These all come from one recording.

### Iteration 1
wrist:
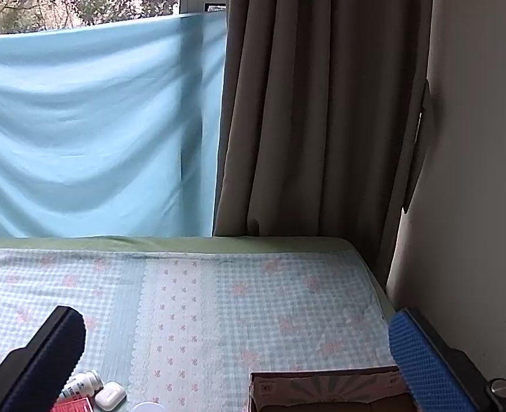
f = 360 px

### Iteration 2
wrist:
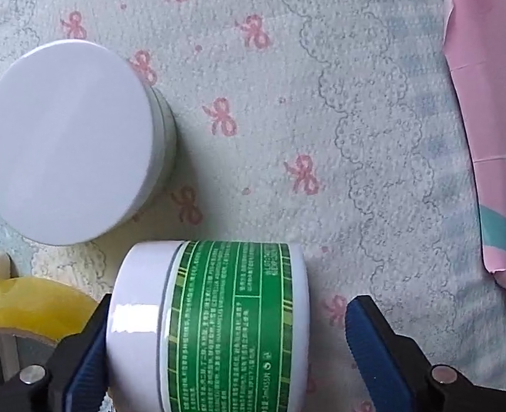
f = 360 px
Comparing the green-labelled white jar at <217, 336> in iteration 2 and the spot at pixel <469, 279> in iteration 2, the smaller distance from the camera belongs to the green-labelled white jar at <217, 336> in iteration 2.
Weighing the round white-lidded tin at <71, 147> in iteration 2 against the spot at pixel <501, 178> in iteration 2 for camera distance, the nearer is the round white-lidded tin at <71, 147> in iteration 2.
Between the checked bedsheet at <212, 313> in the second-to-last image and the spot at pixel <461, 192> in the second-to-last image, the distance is 65.5 centimeters.
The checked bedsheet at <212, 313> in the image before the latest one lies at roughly 77.8 centimeters from the camera.
